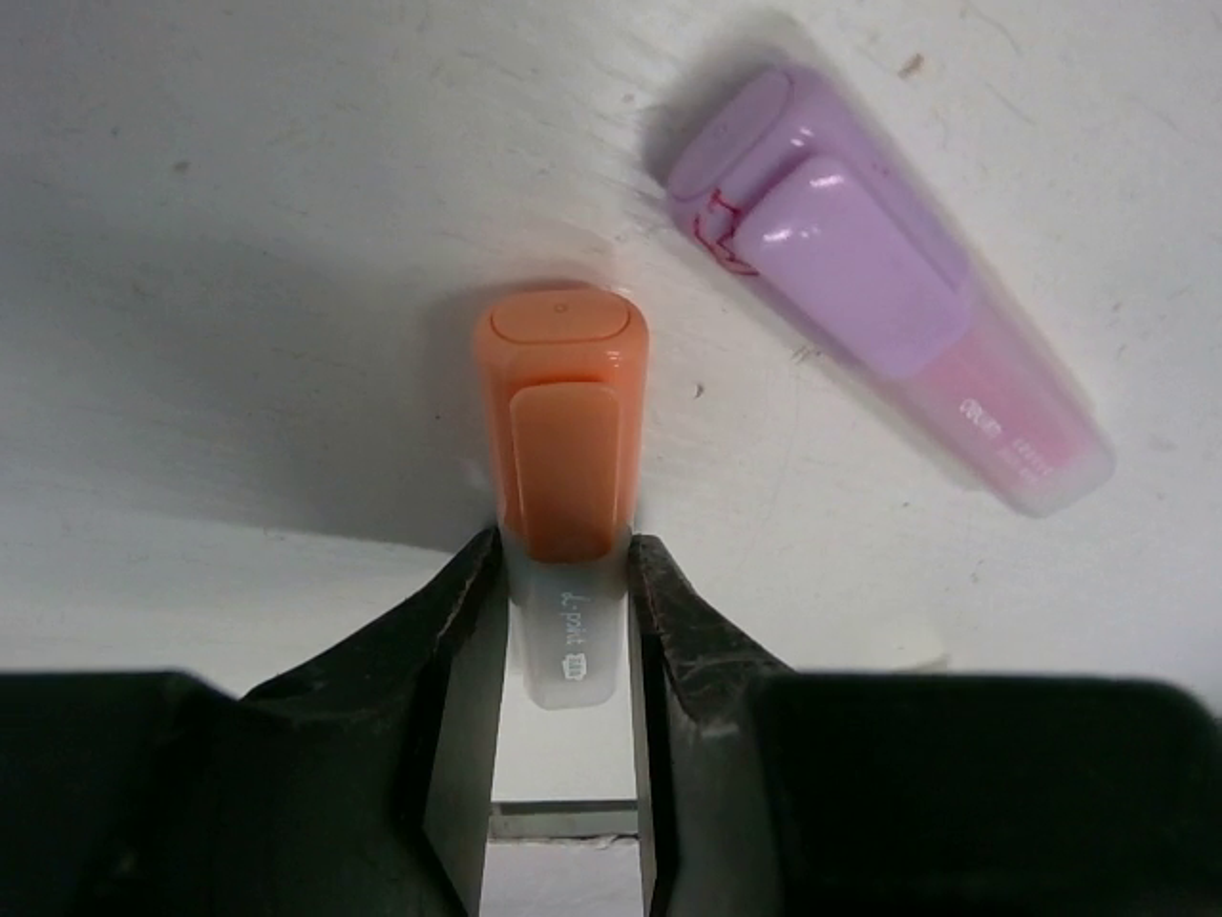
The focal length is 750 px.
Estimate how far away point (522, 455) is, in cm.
10.5
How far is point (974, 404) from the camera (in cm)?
12.2
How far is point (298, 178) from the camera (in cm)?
8.9
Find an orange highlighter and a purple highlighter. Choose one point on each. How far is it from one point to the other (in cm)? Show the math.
Orange highlighter: pixel (562, 354), depth ≈ 9.6 cm
Purple highlighter: pixel (783, 190), depth ≈ 8.4 cm
Offset in the image plane ≈ 3.1 cm
Depth offset = 9.6 − 8.4 = 1.2 cm
Total distance = √(offset in the image plane² + depth offset²) = √(3.1² + 1.2²) = 3.3 cm
